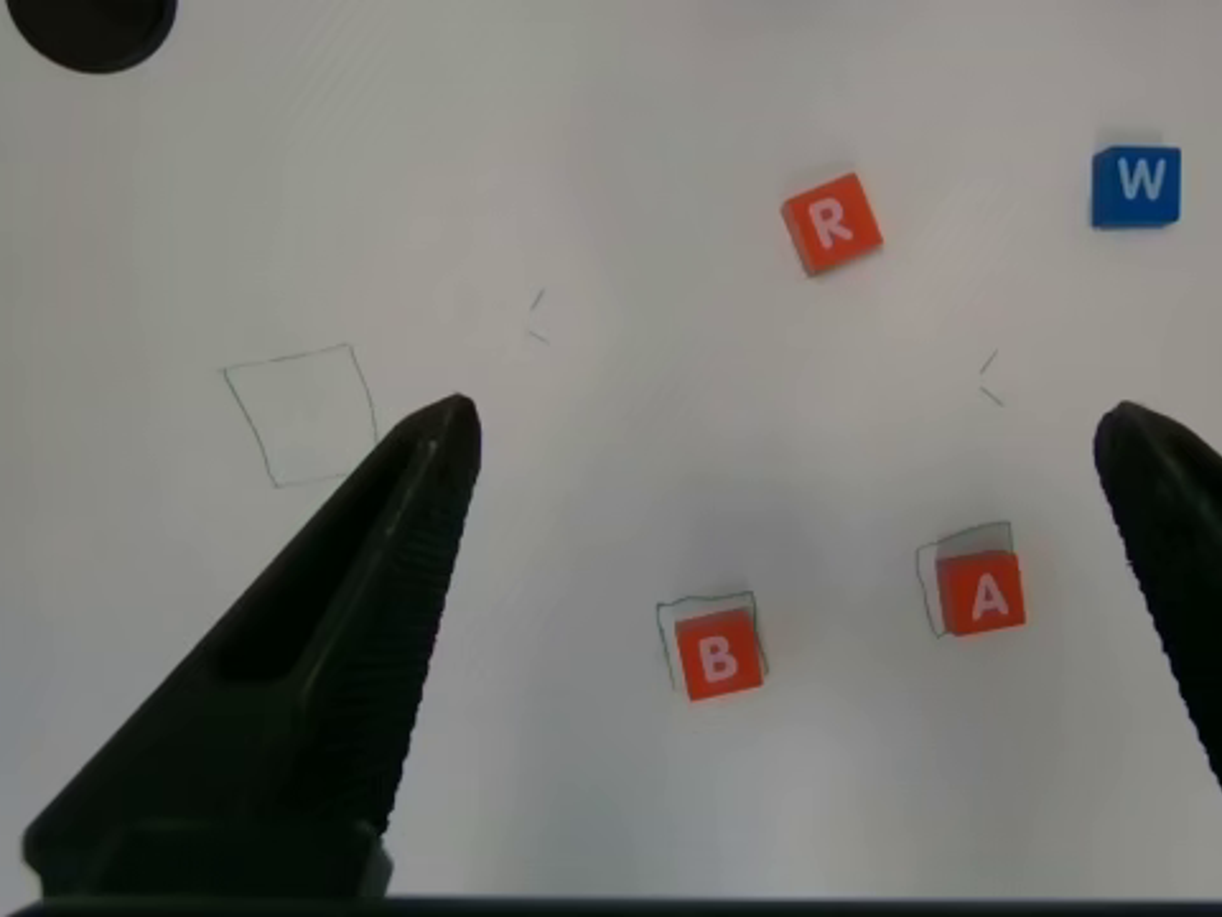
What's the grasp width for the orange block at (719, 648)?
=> The orange block at (719, 648): about 3.0 centimetres.
